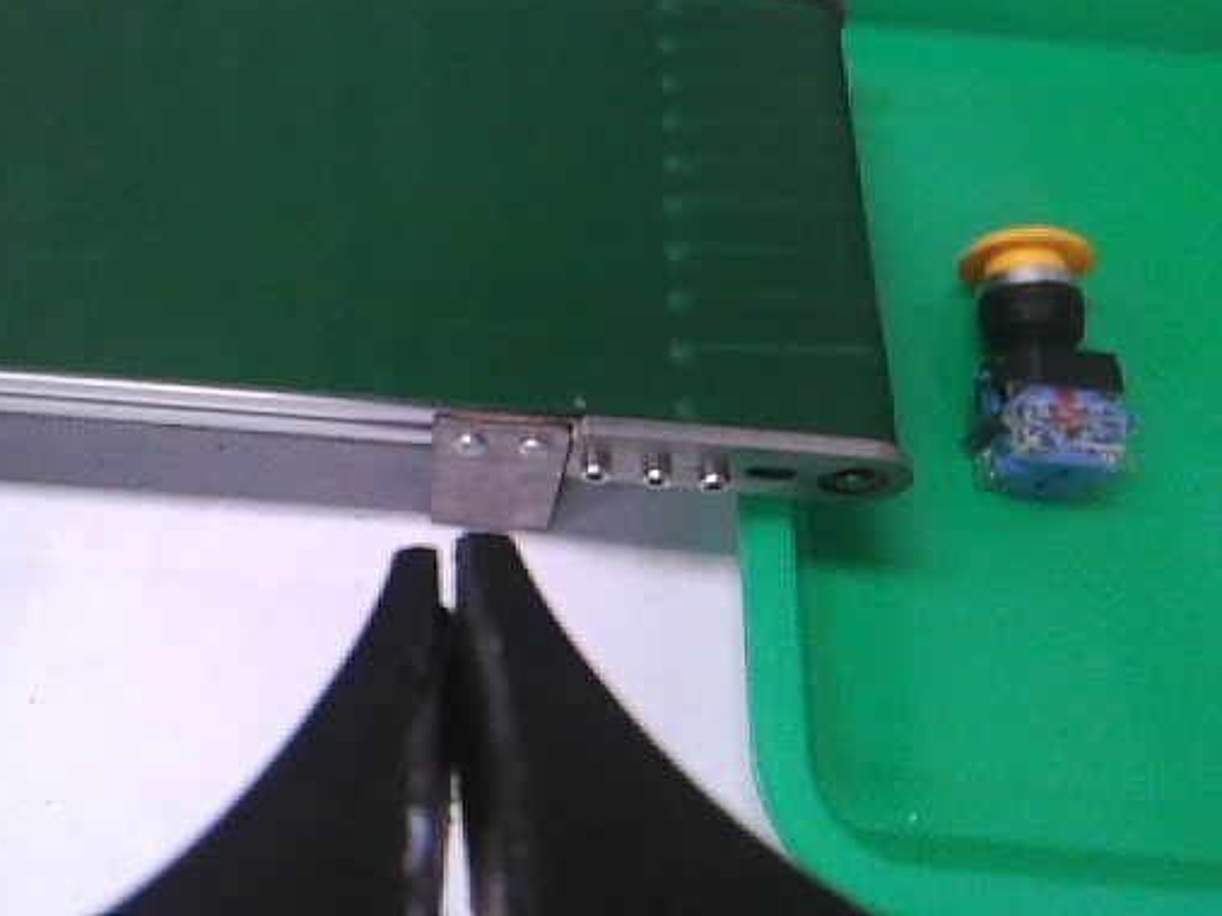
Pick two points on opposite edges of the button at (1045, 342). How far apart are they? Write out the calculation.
Physical size ≈ 7.4 cm
Endpoints: (1041, 227), (1052, 497)
Apparent size = √((1052 − 1041)² + (497 − 227)²) = 270 px
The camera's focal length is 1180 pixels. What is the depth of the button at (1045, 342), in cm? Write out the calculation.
Distance from the camera = focal length × physical size / apparent size = 1180 × 7.4 / 270 = 32.3 cm
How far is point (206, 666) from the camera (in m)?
0.314
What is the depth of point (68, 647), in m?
0.316
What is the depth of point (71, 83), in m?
0.312
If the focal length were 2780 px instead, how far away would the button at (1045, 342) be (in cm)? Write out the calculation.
Distance from the camera = focal length × physical size / apparent size = 2780 × 7.4 / 270 = 76.2 cm
